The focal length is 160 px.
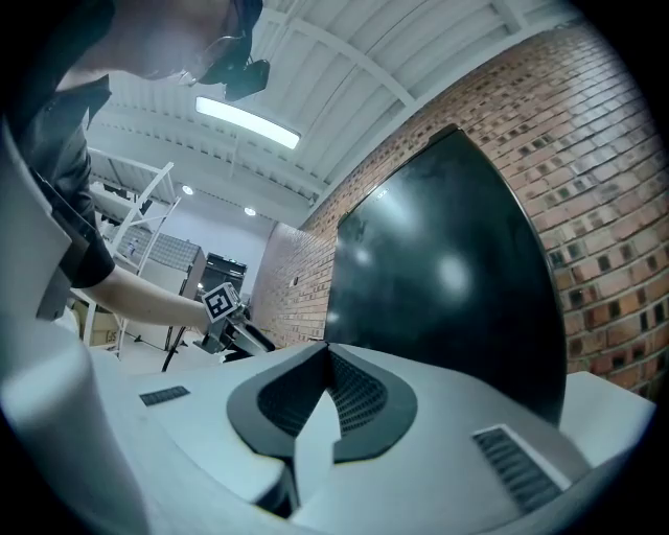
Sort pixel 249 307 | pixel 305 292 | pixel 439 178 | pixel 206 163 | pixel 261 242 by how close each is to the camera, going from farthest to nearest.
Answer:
pixel 261 242
pixel 249 307
pixel 206 163
pixel 305 292
pixel 439 178

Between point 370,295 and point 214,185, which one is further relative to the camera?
point 214,185

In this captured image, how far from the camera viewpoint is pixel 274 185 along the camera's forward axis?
223.1 cm

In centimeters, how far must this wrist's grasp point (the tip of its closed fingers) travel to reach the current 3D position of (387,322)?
14.5

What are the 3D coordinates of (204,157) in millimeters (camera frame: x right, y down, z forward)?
(-1956, -1654, 1717)

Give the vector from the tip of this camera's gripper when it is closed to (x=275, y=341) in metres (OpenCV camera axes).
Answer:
(-0.726, 0.908, 1.731)

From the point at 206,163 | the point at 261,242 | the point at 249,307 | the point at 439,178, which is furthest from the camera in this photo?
the point at 261,242

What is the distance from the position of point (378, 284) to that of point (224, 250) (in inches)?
218.43

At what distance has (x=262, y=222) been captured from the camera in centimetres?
516.7

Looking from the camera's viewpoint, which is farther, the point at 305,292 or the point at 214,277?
the point at 214,277

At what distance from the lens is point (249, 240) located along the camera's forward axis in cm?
490.5

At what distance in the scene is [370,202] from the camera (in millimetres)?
357

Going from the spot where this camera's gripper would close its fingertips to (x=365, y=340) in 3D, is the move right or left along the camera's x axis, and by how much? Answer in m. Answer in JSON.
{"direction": "right", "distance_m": 0.060}

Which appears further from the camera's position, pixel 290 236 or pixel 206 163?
pixel 290 236

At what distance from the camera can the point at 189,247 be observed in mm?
2063

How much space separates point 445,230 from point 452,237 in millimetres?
15

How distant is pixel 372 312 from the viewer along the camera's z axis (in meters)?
0.251

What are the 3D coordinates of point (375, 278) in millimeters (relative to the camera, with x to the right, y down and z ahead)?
(75, 22, 271)

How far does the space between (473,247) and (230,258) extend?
221.45 inches

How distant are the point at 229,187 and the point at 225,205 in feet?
11.253

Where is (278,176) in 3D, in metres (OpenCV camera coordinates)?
(-0.828, -1.367, 2.149)

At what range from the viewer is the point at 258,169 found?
205.2 centimetres

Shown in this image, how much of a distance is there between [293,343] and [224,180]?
2363 millimetres

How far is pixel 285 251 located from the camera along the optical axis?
281.7cm

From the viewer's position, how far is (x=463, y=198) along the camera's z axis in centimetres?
16.5

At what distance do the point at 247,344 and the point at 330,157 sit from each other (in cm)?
221.8

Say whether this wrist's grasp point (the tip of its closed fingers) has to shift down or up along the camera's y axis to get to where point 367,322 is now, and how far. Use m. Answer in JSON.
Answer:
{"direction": "down", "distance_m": 0.042}
